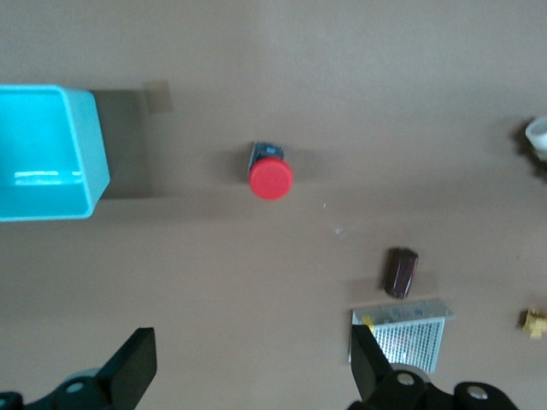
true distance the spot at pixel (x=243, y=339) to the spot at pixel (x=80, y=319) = 20 centimeters
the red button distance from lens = 29 centimeters
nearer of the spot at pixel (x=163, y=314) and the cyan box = The cyan box
